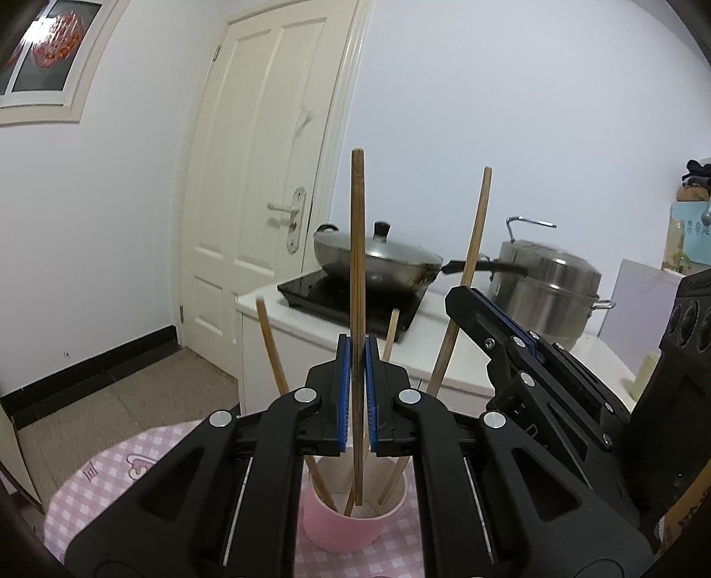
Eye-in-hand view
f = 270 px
Q: How much distance separates the camera from the point at <359, 416>? Roughly is fine.
A: 11 centimetres
Q: What depth does the camera see the point at <444, 181> at? Roughly is fine.
A: 80 centimetres
Q: Tell me which of the point at <203, 120> and the point at <578, 278> sits nearer to the lens.
A: the point at <578, 278>
